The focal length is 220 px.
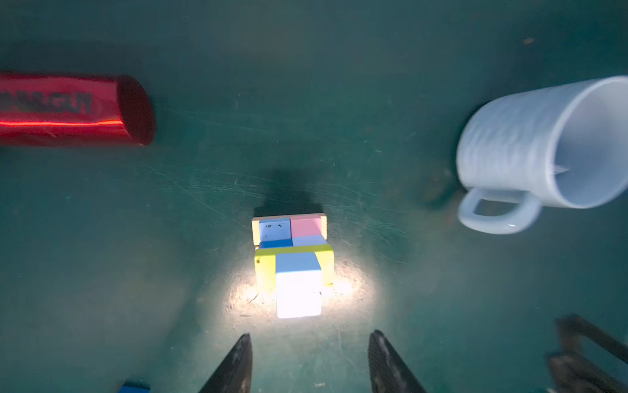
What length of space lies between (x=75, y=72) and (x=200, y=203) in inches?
5.33

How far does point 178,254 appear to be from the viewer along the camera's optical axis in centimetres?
22.7

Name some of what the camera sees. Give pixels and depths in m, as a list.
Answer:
- red bottle (74, 108): 0.150 m
- yellow-green block (265, 268): 0.164 m
- light-blue cube (298, 268): 0.144 m

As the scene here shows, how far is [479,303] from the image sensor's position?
29.2cm

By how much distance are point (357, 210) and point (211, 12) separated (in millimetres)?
212

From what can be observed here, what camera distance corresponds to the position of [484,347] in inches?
12.25

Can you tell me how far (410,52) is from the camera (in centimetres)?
21.1

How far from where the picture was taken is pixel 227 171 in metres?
0.21

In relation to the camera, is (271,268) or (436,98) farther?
(436,98)

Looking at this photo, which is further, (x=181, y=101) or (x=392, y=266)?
(x=392, y=266)

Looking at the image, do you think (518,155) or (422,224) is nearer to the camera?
(518,155)

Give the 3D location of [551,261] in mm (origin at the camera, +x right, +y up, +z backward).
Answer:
(320, -54, -291)

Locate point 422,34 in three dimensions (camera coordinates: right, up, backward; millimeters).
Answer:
(106, 161, -208)

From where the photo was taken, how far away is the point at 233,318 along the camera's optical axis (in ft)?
0.83

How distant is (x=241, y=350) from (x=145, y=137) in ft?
0.60

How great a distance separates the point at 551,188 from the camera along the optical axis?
16.3 centimetres

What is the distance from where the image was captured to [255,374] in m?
0.27

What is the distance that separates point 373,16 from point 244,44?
0.12 m
